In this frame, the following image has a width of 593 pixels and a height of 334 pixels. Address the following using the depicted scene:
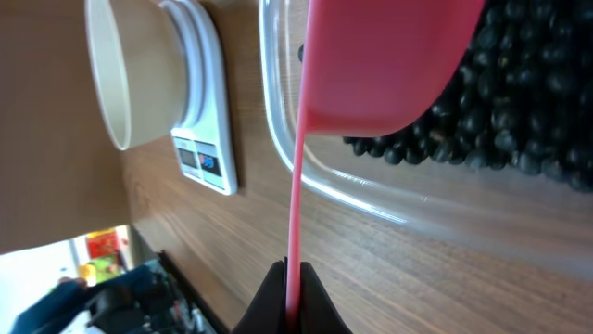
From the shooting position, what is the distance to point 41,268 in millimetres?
2166

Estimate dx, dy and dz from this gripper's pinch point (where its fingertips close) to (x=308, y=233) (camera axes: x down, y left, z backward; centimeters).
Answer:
(2.5, -1.3, -17.4)

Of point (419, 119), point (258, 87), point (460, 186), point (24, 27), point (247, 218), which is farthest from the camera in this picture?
point (24, 27)

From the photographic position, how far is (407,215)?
0.609ft

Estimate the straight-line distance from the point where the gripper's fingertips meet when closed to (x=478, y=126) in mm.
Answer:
91

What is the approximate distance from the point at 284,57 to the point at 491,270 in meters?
0.150

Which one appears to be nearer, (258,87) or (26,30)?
(258,87)

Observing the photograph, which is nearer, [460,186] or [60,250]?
[460,186]

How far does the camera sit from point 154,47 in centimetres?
27.0

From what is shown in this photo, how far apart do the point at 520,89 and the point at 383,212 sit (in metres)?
0.112

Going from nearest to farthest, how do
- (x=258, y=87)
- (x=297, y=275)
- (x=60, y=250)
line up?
(x=297, y=275) → (x=258, y=87) → (x=60, y=250)

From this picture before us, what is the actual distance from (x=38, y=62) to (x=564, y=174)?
1.151m

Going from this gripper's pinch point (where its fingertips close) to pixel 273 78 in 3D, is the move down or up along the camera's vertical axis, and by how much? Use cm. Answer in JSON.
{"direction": "up", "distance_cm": 7.8}

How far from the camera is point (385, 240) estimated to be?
0.202m

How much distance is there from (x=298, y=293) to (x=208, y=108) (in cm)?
28.4

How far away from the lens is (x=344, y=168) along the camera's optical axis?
0.719ft

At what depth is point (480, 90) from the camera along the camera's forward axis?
0.116 metres

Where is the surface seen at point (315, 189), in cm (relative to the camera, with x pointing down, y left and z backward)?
(1.9, -1.8, -24.9)

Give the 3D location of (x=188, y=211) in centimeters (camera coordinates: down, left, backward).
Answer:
(7.8, 18.4, -52.5)

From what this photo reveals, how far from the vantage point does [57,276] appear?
87.87 inches

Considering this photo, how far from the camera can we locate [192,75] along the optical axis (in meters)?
0.305

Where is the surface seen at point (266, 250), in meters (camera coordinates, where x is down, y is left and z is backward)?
(0.093, 0.030, -0.335)

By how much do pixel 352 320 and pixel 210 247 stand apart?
0.951 ft

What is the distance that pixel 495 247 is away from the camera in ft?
0.490

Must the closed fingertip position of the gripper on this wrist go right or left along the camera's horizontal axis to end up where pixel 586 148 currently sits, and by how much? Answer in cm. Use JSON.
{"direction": "right", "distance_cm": 9.2}

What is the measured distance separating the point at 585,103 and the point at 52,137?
3.758 feet

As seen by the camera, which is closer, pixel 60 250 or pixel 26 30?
pixel 26 30
